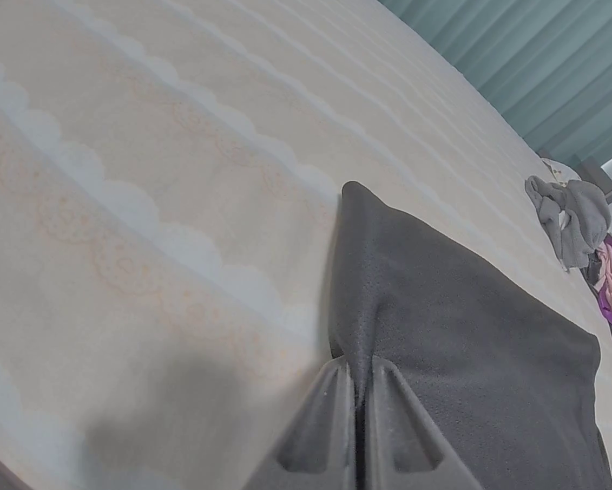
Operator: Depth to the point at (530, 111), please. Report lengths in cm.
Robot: 113.2 cm
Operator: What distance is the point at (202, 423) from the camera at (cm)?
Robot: 7.9 cm
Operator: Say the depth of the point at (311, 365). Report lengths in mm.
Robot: 105 mm
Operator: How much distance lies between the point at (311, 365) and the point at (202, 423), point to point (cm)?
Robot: 4.4 cm
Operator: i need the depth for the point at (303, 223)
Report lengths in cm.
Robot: 13.6 cm
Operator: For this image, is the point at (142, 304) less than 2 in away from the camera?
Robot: no
